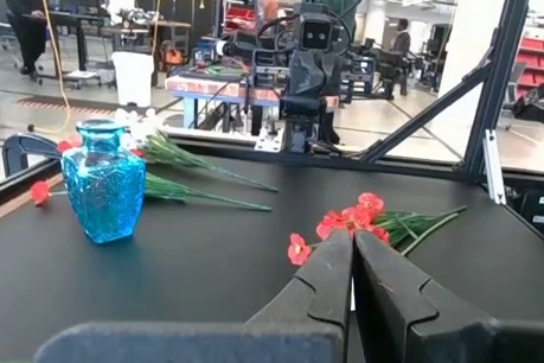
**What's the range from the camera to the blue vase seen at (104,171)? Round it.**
40cm

